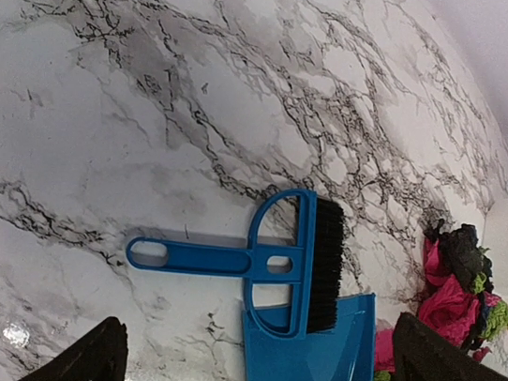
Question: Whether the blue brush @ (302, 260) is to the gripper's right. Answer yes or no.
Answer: Yes.

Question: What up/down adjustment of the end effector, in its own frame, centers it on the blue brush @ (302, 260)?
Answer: Down: 5.8 cm.

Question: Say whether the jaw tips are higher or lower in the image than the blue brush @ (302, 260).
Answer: Lower.

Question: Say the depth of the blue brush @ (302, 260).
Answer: 21.3 cm.

